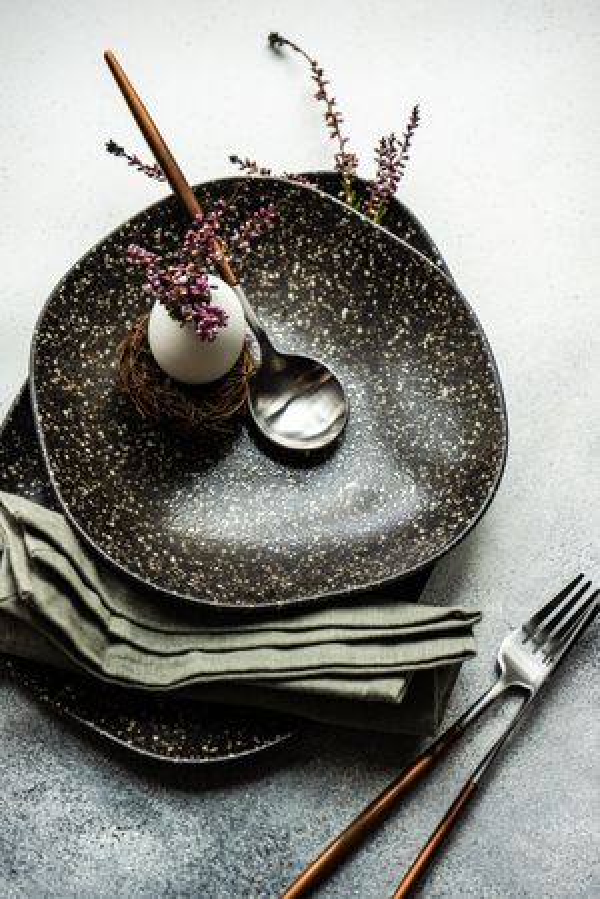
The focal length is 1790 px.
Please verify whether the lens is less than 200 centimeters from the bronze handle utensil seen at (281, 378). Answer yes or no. Yes.
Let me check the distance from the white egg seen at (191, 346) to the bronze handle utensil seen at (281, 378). Around 7 centimeters.
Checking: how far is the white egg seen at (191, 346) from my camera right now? Around 79 centimeters.
